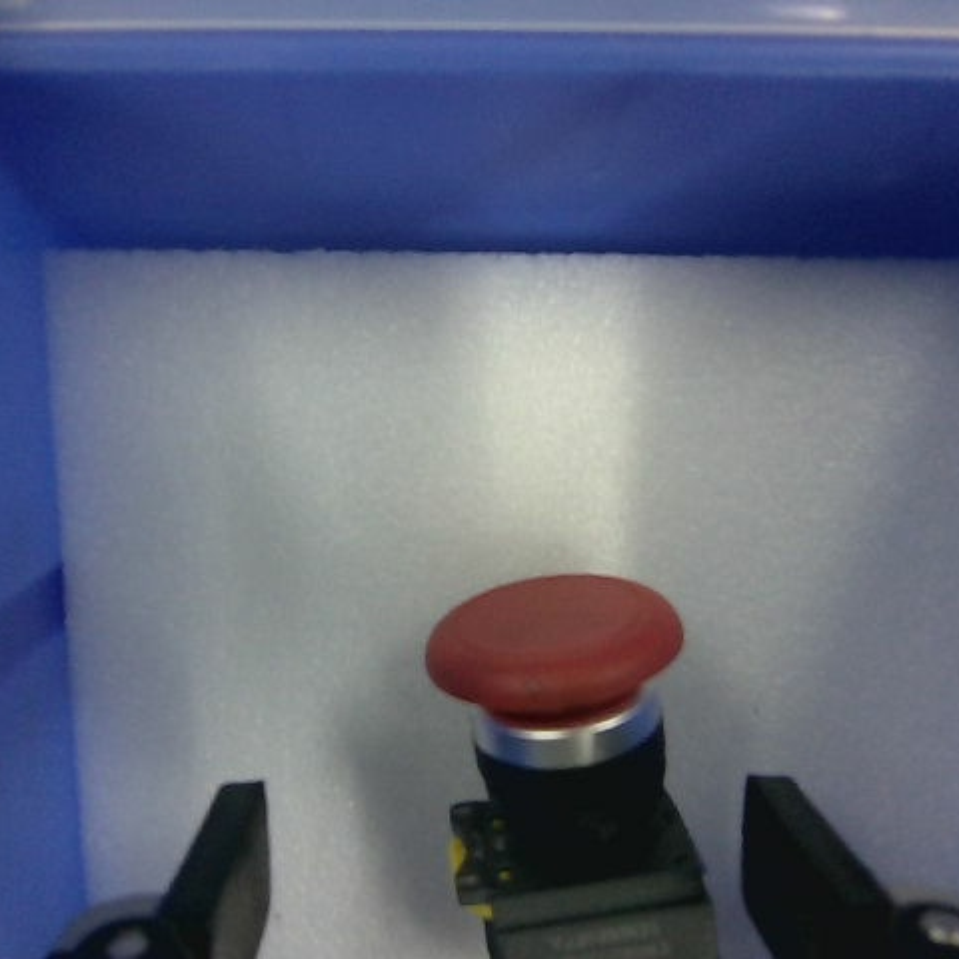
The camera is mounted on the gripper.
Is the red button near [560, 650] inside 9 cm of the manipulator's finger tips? yes
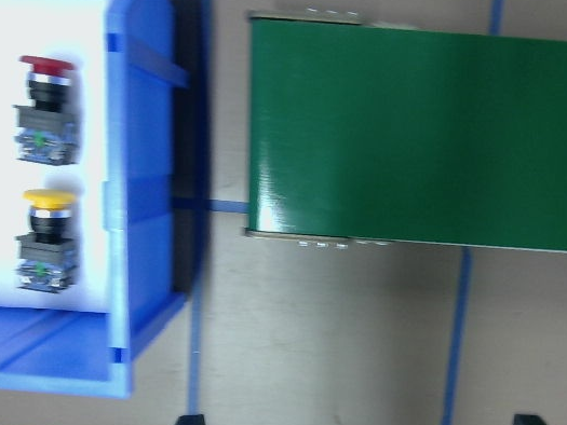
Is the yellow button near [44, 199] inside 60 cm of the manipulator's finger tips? yes
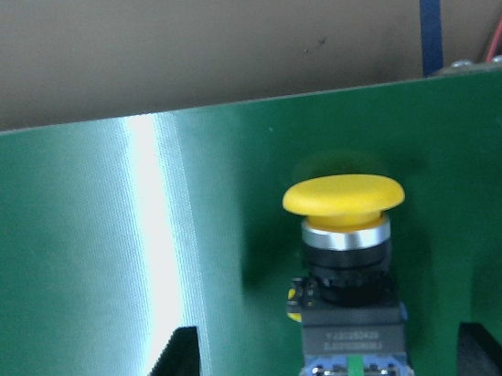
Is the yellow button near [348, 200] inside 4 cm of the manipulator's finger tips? no
